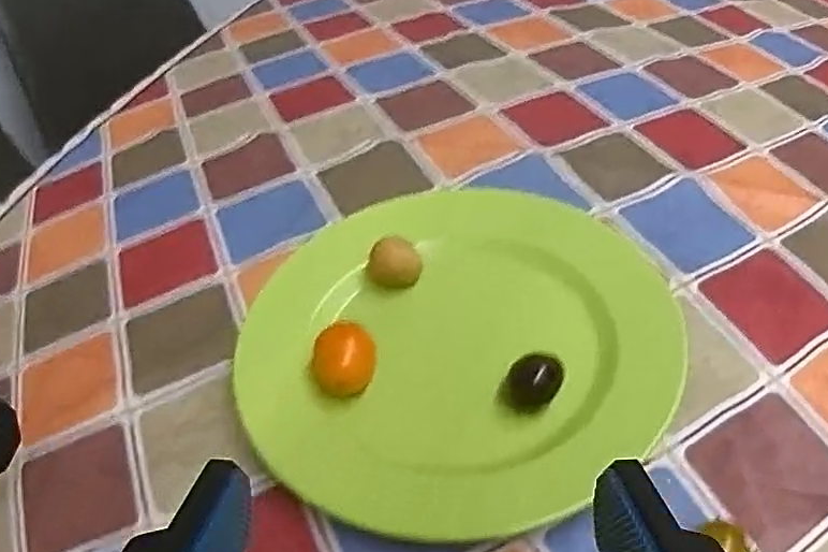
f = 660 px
[request] is the small orange fruit near (344, 353) down or up from the green plate near (422, 454) in the frame
[reply] Up
[request] Is the green plate near (422, 454) wider than what fits between fingers that open to 10 cm? (yes/no)
[reply] Yes
